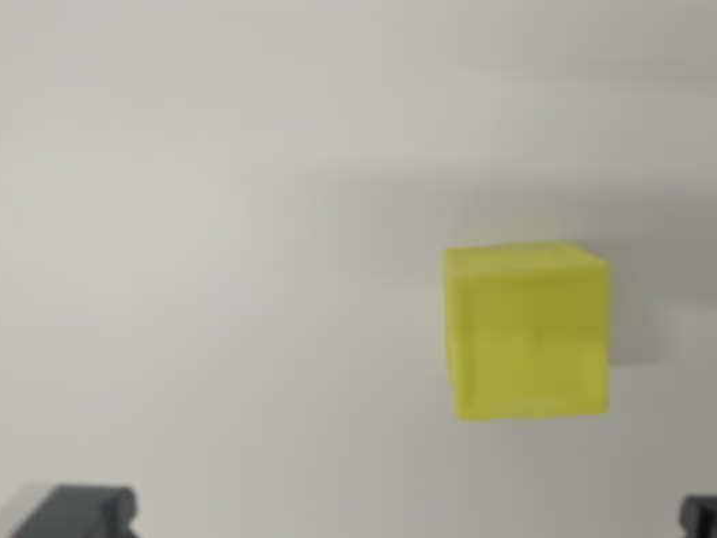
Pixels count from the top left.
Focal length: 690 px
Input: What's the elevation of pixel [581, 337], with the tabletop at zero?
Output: It's 4.9 cm up.
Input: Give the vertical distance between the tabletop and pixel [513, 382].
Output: It's 5.0 cm up.
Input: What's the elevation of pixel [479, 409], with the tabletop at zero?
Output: Its height is 5.1 cm.
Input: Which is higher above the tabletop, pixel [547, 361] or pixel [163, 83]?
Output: It's pixel [547, 361].
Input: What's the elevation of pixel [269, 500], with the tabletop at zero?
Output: It's 0.0 cm up.
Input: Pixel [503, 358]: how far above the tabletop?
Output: Its height is 5.0 cm.
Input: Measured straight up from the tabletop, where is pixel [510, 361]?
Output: It's 5.0 cm up.
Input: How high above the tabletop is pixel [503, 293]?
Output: It's 5.0 cm up.
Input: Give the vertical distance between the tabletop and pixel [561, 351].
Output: It's 4.9 cm up.
